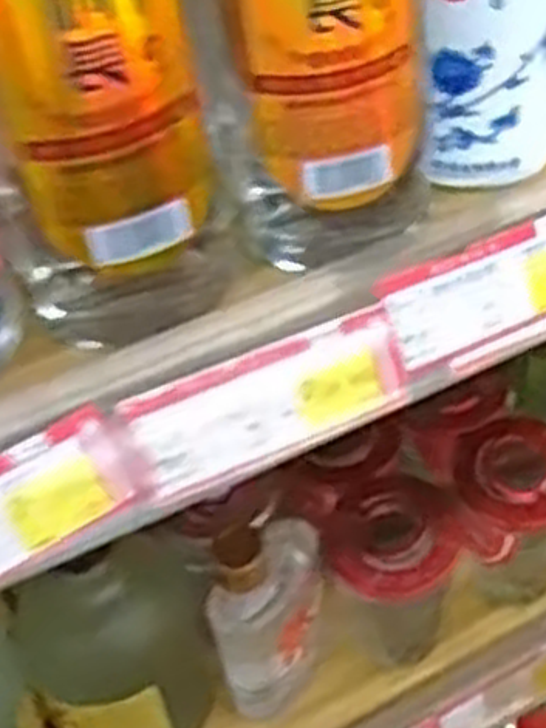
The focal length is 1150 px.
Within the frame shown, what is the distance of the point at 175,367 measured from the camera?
39.9cm

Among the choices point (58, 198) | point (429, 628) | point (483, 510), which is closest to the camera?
point (58, 198)

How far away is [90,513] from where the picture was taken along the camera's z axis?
39.1cm

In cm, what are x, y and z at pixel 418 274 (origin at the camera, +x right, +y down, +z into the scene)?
(5.2, -3.2, 40.6)

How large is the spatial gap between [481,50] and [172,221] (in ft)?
0.41

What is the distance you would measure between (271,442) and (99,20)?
0.521ft

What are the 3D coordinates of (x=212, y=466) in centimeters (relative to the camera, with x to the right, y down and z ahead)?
(-2.0, 3.3, 39.8)

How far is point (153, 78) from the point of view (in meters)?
0.33

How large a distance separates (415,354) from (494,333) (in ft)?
0.11

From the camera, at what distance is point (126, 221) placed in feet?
1.19

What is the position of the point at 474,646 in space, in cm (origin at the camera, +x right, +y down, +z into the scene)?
(10.9, 15.0, 64.1)

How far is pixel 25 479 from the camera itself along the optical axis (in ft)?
1.25

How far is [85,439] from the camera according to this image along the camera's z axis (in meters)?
0.38

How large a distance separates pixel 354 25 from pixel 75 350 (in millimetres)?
150

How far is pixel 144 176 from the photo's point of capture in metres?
0.36

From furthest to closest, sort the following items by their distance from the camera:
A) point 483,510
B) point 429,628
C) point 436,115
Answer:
point 429,628 > point 483,510 > point 436,115

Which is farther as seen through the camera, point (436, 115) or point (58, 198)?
point (436, 115)

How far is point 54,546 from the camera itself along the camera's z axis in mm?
389

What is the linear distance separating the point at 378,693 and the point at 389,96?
1.218 ft

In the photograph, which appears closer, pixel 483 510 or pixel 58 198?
pixel 58 198

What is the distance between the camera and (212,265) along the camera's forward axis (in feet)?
1.39

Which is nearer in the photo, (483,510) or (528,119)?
(528,119)

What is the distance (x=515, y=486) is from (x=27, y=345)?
0.926 feet
